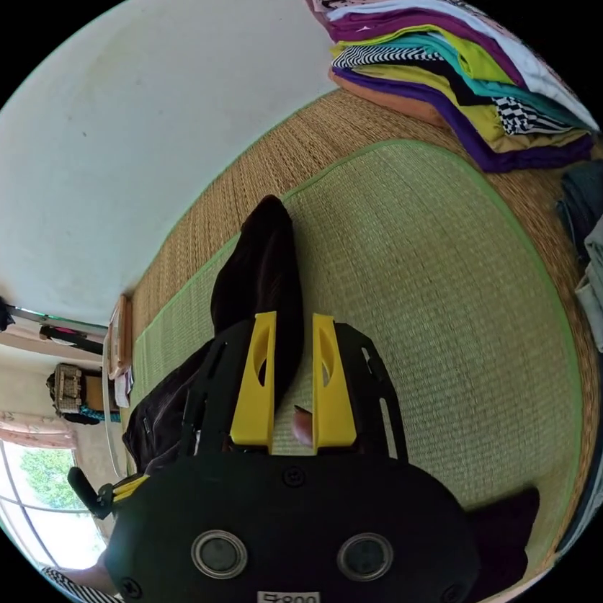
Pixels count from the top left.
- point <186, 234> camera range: 0.534 metres
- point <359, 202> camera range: 0.243 metres
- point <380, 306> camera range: 0.200 metres
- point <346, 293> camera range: 0.224 metres
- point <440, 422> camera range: 0.139 metres
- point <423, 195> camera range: 0.198 metres
